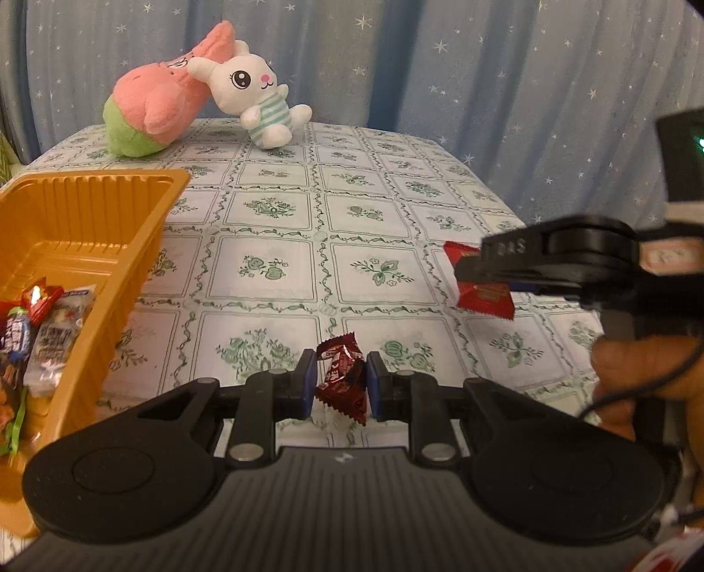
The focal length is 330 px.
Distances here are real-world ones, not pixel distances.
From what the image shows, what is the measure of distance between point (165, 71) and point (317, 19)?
1.239ft

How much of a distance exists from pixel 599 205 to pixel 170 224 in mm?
1063

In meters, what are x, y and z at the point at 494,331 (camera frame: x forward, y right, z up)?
(0.245, 0.124, -0.043)

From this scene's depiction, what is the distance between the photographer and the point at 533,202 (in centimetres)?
72.7

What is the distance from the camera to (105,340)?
139 millimetres

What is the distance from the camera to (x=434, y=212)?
14.63 inches

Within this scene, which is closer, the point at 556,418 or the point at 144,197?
the point at 556,418

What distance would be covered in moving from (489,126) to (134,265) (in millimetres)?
783

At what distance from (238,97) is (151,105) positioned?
0.388ft

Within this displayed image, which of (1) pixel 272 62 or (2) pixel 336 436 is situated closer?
(2) pixel 336 436

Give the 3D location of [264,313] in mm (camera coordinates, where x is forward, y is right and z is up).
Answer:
(221, -54, -24)

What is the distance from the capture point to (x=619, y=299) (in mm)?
101

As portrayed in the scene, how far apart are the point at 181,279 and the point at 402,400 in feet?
0.657

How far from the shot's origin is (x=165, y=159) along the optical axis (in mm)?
379

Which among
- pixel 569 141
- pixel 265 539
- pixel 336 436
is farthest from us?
pixel 569 141

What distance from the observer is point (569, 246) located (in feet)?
0.324

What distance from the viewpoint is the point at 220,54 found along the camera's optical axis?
36.2cm

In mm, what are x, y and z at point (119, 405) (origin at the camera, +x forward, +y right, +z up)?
(148, -130, -74)

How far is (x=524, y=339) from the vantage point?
24.2 cm

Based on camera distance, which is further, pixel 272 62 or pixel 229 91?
pixel 272 62

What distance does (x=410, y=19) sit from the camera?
528 mm

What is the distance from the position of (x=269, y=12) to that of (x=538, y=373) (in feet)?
2.564

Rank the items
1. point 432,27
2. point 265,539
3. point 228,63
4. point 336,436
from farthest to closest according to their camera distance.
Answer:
point 432,27 → point 228,63 → point 336,436 → point 265,539
